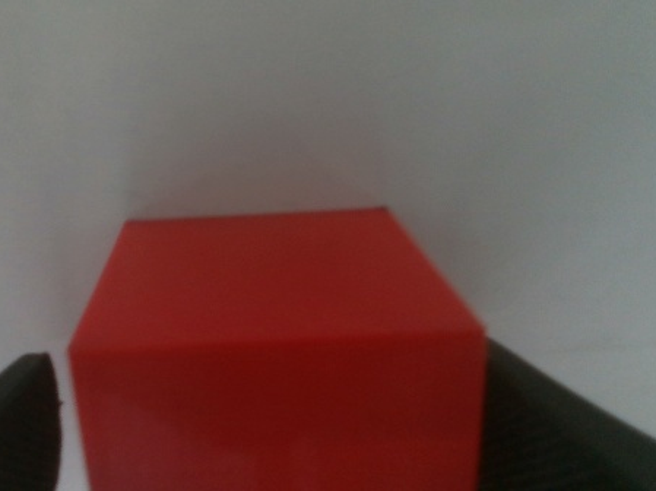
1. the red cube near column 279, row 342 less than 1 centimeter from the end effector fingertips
nope
